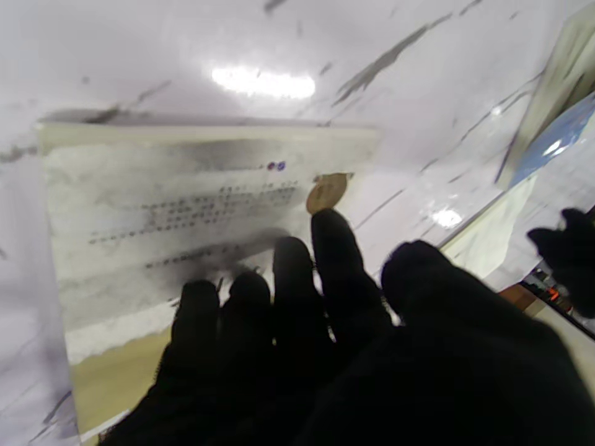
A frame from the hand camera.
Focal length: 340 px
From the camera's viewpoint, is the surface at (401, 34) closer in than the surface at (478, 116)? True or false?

True

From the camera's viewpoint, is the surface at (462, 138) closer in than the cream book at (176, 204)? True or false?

False

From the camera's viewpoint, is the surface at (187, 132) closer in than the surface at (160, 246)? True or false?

True

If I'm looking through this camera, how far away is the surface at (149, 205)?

123 millimeters

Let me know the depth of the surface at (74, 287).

126 millimeters

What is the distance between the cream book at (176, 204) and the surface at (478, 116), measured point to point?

198 millimeters

